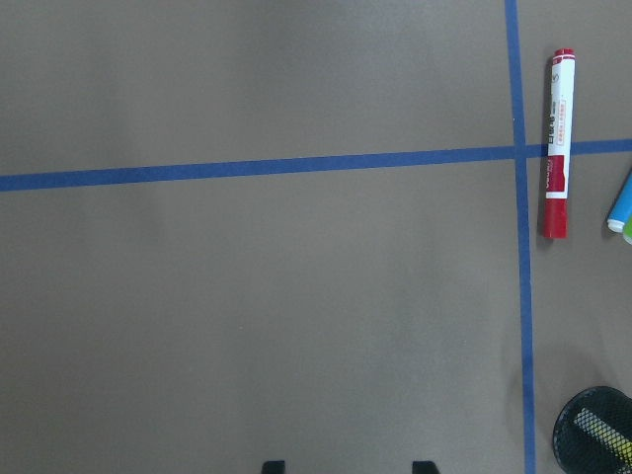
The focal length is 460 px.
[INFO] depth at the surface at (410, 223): 34.2 cm
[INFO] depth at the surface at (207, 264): 31.7 cm
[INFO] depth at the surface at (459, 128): 34.4 cm
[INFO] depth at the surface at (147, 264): 30.9 cm
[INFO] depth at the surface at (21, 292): 29.6 cm
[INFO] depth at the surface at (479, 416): 36.2 cm
